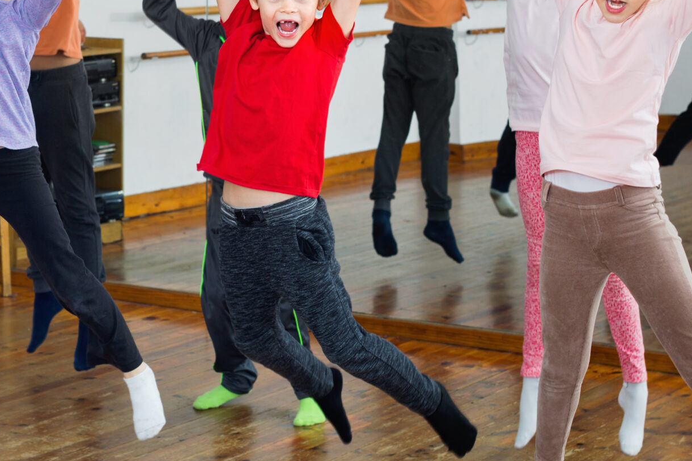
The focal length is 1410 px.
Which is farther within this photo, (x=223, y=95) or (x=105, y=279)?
(x=105, y=279)

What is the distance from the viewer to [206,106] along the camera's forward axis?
4270mm

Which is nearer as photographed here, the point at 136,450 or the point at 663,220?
the point at 663,220

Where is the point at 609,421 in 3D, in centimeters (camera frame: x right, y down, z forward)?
(81, 59, 448)

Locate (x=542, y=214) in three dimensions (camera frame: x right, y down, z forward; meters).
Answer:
(0.56, -0.05, 4.14)

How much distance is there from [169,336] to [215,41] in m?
1.82

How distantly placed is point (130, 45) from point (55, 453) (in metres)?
2.91

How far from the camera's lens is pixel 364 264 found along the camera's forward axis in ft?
18.5

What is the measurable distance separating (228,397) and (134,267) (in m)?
1.82

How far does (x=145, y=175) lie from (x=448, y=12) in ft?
6.51

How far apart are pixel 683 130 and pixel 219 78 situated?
2.09 m

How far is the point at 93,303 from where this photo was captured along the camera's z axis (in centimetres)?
388

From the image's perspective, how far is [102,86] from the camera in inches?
254

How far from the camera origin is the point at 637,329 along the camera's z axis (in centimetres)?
405

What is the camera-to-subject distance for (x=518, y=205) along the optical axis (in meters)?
5.26

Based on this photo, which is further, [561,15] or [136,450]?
[136,450]

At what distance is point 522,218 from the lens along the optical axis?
172 inches

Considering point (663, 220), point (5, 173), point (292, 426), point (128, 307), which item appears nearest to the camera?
point (663, 220)

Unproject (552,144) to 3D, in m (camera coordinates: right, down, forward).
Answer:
(0.44, -0.19, 3.09)

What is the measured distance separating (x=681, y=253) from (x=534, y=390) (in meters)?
1.18

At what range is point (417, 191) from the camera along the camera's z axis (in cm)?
544

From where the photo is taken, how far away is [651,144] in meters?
3.04

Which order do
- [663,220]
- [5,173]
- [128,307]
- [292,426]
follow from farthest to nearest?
[128,307] > [292,426] > [5,173] > [663,220]
